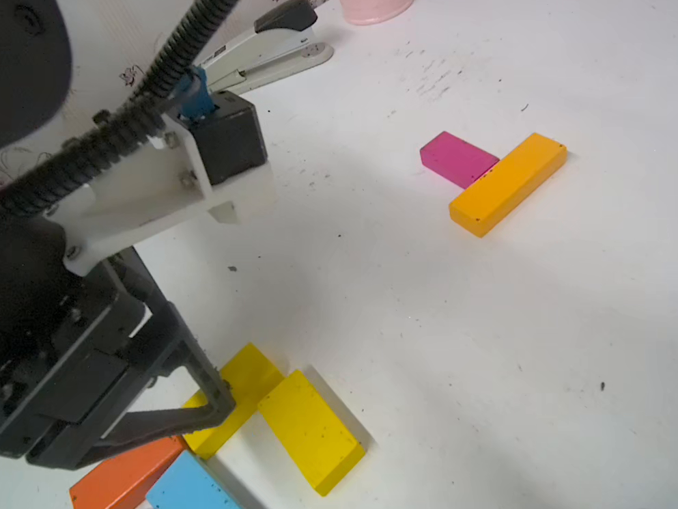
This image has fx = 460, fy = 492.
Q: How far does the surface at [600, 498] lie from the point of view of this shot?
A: The surface at [600, 498] sits about 191 millimeters away.
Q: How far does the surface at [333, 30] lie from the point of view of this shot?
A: The surface at [333, 30] sits about 581 millimeters away.
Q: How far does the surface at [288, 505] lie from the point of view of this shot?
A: The surface at [288, 505] sits about 235 millimeters away.
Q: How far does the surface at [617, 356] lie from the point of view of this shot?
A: The surface at [617, 356] sits about 228 millimeters away.
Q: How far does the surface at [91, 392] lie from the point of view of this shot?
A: The surface at [91, 392] sits about 178 millimeters away.
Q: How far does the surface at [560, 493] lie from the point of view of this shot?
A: The surface at [560, 493] sits about 197 millimeters away.
